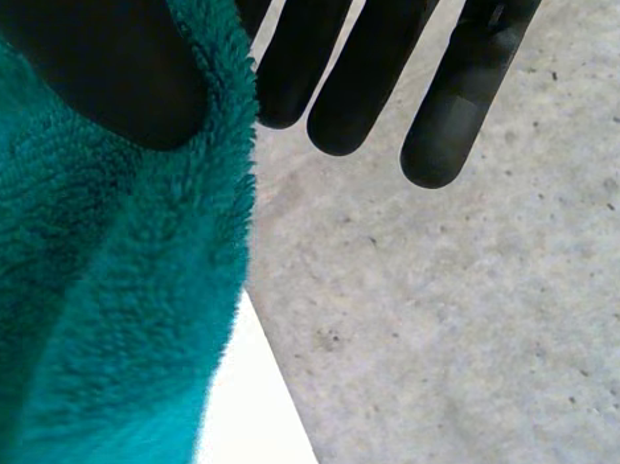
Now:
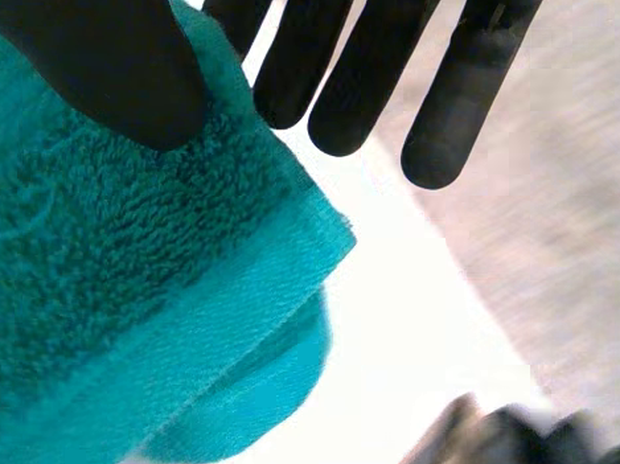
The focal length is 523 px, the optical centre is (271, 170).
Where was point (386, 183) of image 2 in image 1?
[291, 431]
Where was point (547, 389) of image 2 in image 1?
out of view
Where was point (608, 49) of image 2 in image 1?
[502, 335]
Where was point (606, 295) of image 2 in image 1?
out of view
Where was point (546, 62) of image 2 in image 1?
[448, 336]
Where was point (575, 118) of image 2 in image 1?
[472, 396]
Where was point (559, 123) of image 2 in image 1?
[458, 399]
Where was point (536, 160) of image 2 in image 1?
[435, 432]
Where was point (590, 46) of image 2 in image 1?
[486, 329]
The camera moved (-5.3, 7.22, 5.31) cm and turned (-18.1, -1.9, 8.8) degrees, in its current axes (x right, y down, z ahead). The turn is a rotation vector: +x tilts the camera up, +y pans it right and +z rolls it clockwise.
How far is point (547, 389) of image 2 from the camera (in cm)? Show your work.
Match in image 1: out of view, so can't triangulate
Estimated depth ≈ 53.7 cm
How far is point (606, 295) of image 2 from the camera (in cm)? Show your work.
Match in image 1: out of view, so can't triangulate
Estimated depth ≈ 50.1 cm
